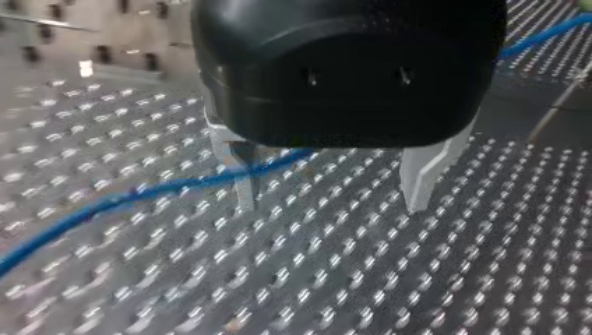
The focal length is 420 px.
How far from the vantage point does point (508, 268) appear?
253 mm

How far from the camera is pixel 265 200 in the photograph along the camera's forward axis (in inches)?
9.41

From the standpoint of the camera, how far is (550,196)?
1.036 ft

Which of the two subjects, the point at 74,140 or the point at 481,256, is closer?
the point at 74,140

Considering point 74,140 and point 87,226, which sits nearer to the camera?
point 87,226

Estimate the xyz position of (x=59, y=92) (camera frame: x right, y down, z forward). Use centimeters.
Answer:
(-14.5, -5.3, 25.5)

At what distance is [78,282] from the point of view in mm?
180

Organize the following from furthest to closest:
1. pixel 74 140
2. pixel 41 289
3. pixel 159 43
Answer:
pixel 159 43, pixel 74 140, pixel 41 289

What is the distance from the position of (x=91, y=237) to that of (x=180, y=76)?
145 millimetres

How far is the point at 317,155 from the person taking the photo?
27.8cm

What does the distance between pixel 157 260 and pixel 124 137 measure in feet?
0.282

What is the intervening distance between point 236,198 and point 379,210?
0.087 meters

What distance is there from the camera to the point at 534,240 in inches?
10.92

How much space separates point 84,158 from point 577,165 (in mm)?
372

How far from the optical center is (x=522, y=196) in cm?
30.6

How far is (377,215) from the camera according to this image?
0.834 feet

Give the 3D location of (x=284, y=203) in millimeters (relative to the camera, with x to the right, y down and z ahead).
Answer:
(-10, 13, 242)
